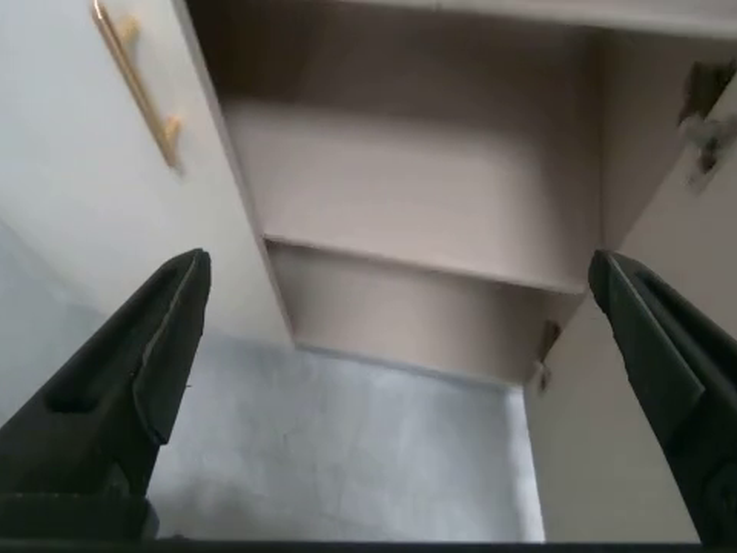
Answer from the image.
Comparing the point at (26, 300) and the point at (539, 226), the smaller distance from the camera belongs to the point at (539, 226).
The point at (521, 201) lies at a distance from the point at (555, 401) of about 26cm.
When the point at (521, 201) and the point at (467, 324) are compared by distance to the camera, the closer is the point at (521, 201).
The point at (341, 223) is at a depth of 61cm.
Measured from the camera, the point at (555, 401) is 65cm away.
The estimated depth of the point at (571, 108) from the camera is 66cm.
